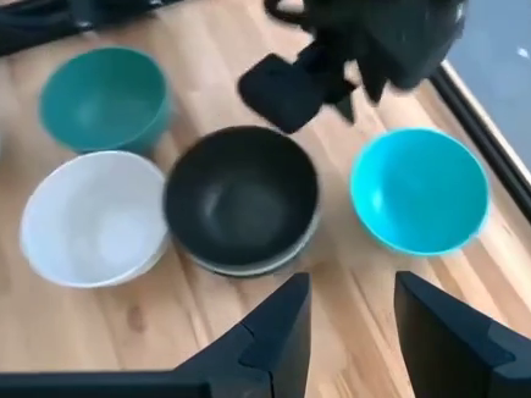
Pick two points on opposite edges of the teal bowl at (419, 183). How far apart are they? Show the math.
Actual span ≈ 14.6 cm
Edge pixels: (419, 128), (419, 255)
Apparent span = 255 - 128 = 127 px
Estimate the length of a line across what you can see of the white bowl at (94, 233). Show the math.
Actual span ≈ 14.6 cm
Edge pixels: (89, 153), (97, 286)
Apparent span = √((97 - 89)² + (286 - 153)²) = 133 px
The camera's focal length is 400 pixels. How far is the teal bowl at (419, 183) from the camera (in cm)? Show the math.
Depth = focal length · actual span / apparent span = 400 · 14.6 / 127 = 46.0 cm
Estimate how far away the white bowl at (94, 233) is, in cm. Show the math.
Depth = focal length · actual span / apparent span = 400 · 14.6 / 133 = 43.9 cm
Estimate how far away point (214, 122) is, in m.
0.544
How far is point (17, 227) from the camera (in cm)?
48.4
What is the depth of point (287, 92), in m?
0.286
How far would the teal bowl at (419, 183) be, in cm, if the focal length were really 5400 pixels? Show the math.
Depth = focal length · actual span / apparent span = 5400 · 14.6 / 127 = 620.8 cm
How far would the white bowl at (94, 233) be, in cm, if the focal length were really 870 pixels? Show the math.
Depth = focal length · actual span / apparent span = 870 · 14.6 / 133 = 95.5 cm
